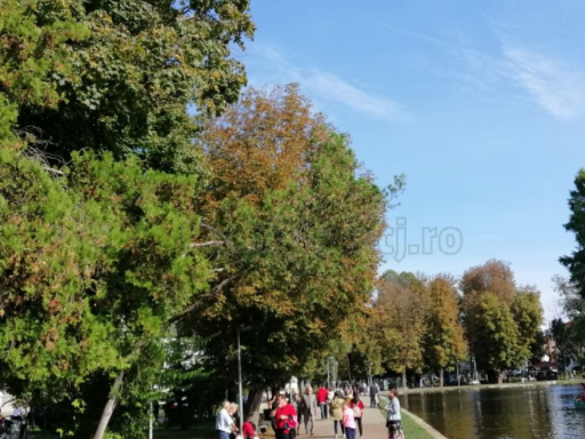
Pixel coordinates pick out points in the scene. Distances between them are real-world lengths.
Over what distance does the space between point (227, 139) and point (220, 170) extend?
1.51 m

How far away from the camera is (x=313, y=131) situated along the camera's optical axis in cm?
2845

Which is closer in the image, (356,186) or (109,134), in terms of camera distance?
(109,134)

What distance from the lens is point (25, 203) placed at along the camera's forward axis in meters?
8.89

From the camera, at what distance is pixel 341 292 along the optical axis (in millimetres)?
25728

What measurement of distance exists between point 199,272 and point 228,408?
820cm

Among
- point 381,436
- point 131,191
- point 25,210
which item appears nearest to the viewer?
point 25,210

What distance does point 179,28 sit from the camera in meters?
15.6

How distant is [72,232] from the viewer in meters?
8.94

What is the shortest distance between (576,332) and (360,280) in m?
34.5

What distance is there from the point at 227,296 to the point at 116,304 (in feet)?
44.4

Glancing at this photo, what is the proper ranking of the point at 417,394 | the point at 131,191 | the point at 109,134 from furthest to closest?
the point at 417,394 > the point at 109,134 > the point at 131,191

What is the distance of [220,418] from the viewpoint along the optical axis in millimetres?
18008

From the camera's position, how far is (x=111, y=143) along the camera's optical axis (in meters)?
16.2

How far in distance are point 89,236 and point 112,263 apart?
72 cm

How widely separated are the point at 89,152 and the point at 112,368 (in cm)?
336

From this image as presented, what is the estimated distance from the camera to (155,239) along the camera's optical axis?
10.0 metres

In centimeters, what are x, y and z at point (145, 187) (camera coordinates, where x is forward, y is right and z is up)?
(1084, -224, 49)

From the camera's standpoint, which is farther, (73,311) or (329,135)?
(329,135)

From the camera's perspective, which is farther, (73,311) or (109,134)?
(109,134)

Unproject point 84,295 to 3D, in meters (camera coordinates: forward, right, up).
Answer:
(9.81, -2.87, -1.06)

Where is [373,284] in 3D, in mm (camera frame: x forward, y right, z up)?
(28312, 3305, -2655)

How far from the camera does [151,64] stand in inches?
553
